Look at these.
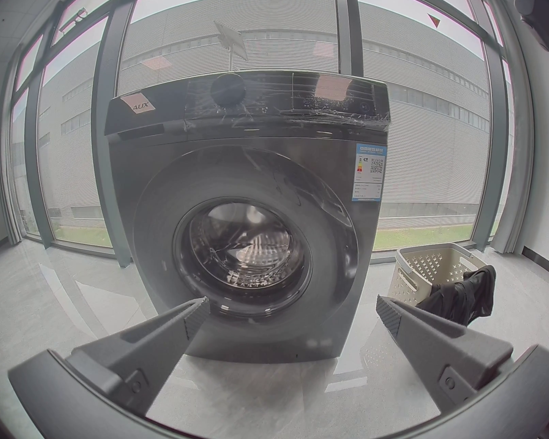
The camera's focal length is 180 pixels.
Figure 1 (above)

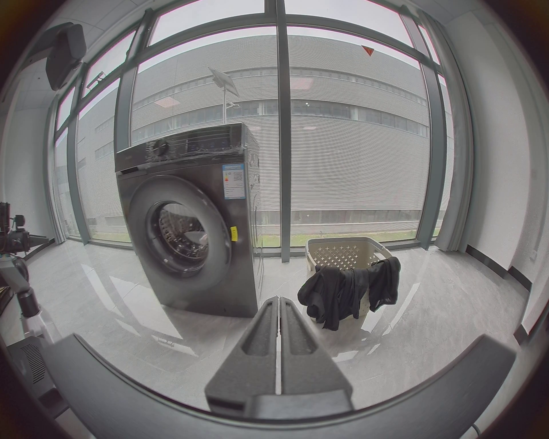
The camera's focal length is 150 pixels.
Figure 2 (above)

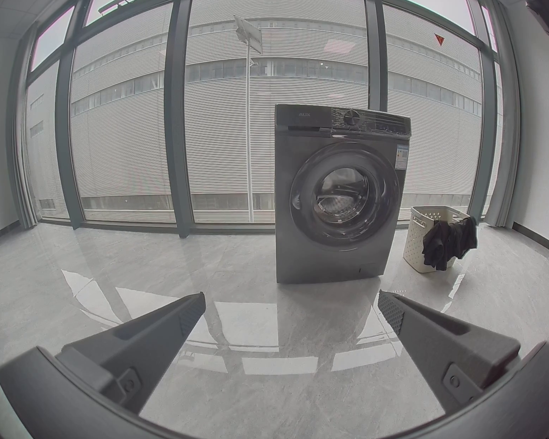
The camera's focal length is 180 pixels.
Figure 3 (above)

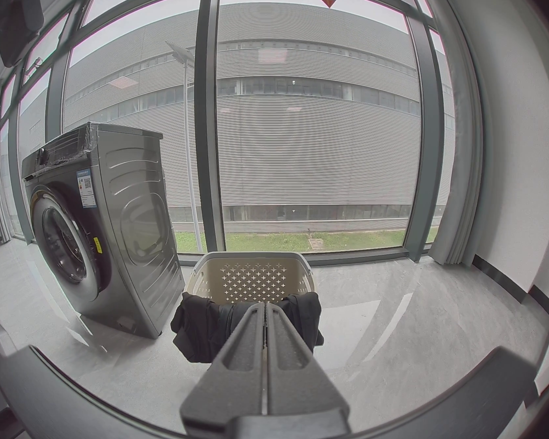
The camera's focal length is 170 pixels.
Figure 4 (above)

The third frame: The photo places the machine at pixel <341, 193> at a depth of 80.2cm.
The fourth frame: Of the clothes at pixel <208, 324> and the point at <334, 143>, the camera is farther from the point at <334, 143>.
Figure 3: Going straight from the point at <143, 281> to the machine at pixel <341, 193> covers 115.1cm.
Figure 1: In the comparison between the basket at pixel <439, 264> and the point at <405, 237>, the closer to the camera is the basket at pixel <439, 264>.
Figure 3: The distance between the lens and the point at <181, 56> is 94.4cm.
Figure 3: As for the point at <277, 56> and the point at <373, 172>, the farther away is the point at <277, 56>.
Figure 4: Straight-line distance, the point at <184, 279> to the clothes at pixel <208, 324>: 59.3cm.
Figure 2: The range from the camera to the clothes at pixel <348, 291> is 47.1cm.
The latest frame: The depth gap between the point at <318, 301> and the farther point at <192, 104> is 38.8cm.
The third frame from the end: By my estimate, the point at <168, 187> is 41.7cm from the camera.
